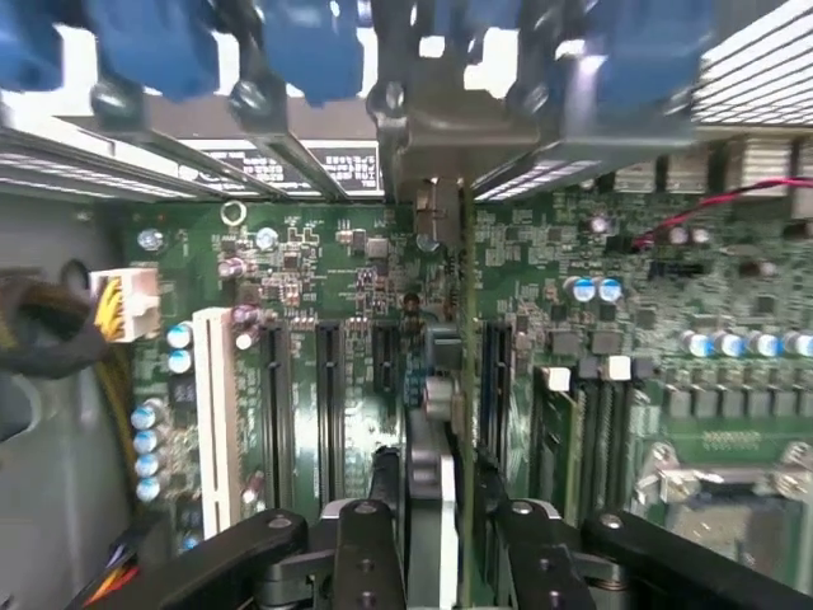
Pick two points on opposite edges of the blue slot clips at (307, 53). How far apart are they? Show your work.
Actual size ~ 1.2 cm
Opposite edges: (267, 53), (362, 53)
Size in the image = 362 - 267 = 95 px
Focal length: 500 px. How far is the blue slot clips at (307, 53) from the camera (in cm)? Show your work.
Depth = focal length * actual size / size in the image = 500 * 1.2 / 95 = 6.3 cm
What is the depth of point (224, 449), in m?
0.18
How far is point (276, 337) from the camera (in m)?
0.18
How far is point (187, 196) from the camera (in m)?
0.16
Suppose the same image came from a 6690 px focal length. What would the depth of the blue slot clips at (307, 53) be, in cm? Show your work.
Depth = focal length * actual size / size in the image = 6690 * 1.2 / 95 = 84.5 cm
